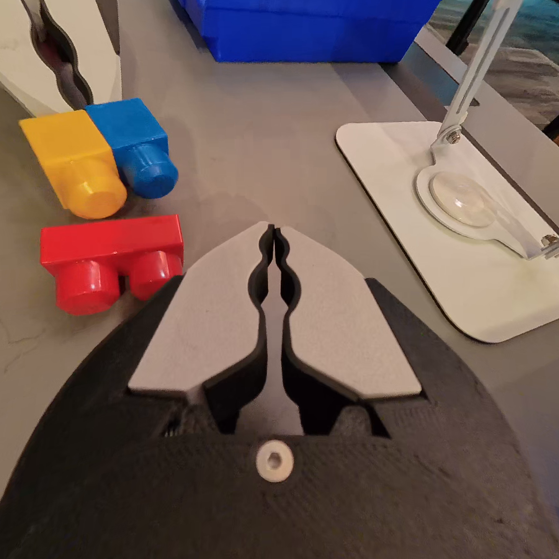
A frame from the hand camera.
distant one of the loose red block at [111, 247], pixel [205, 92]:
Pixel [205, 92]
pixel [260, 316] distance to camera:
8.4cm
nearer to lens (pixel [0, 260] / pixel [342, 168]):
Pixel [0, 260]
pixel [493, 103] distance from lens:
40.9cm
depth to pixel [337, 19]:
30.4cm
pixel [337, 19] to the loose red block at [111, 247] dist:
34.0cm
